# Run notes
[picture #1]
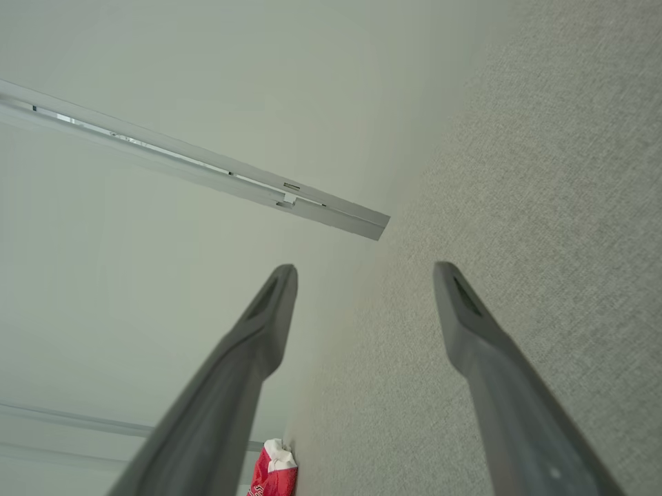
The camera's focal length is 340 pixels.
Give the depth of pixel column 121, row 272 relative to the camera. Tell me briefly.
Its depth is about 33.3 in.
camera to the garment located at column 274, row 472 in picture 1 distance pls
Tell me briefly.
It's roughly 19.6 in from the lens.
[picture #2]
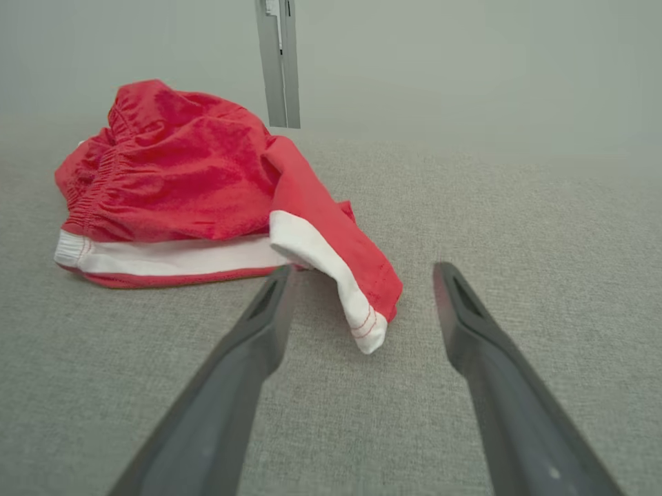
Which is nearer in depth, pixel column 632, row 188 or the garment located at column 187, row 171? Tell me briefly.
The closer one is the garment located at column 187, row 171.
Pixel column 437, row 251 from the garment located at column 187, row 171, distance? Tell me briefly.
roughly 7.6 in
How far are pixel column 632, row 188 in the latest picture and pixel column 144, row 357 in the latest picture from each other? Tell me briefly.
About 19.3 in.
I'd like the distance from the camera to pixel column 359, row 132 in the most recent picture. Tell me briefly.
I'd estimate 29.6 in.
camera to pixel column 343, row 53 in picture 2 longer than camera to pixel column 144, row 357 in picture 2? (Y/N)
Y
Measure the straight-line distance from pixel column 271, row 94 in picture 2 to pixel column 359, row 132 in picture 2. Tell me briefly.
They're about 8.2 in apart.
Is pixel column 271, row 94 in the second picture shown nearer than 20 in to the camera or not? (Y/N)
N
